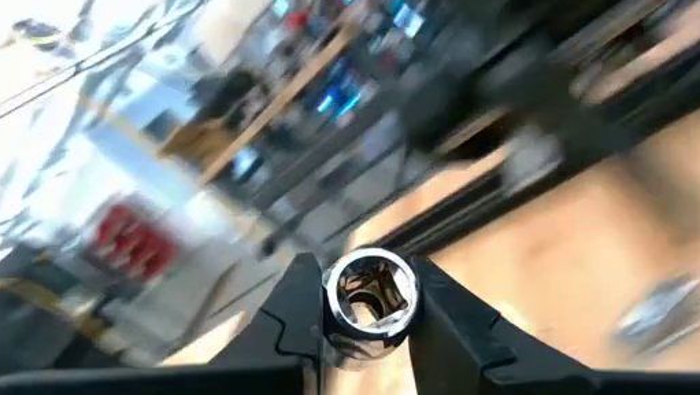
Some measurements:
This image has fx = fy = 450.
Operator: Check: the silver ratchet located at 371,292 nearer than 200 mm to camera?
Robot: Yes
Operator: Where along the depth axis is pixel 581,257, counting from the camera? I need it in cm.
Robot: About 38 cm.
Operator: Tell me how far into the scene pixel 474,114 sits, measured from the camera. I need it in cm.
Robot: About 19 cm.
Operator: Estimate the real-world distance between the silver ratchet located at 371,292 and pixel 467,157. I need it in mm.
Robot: About 140 mm apart.
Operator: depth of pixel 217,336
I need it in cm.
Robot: Roughly 110 cm from the viewpoint.
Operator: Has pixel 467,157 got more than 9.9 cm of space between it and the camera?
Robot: Yes
